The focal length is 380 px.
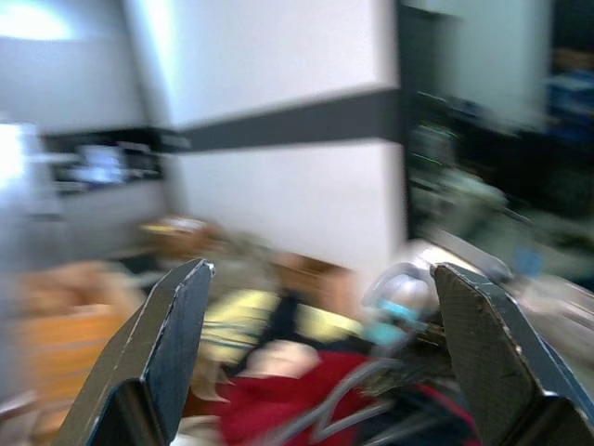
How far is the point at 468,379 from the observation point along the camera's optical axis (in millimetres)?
89

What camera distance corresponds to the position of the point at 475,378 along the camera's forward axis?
0.278ft

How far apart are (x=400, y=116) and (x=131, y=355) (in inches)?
34.37

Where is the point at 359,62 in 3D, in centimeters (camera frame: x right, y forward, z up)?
(14.4, 89.6, 37.0)

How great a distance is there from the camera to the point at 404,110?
0.857 meters

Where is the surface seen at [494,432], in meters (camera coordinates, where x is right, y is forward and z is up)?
(0.040, 0.078, -0.044)

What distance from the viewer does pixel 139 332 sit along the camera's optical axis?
0.243 ft

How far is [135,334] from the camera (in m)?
0.074

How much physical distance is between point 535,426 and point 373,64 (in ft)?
2.970

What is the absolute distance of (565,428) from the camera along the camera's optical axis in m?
0.064

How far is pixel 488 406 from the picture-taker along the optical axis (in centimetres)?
7.9

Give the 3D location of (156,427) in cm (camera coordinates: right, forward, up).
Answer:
(-2.7, 7.0, -3.9)

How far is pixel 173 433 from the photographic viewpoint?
0.077 metres

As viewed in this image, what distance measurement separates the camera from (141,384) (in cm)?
6.4

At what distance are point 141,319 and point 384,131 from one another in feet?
2.897
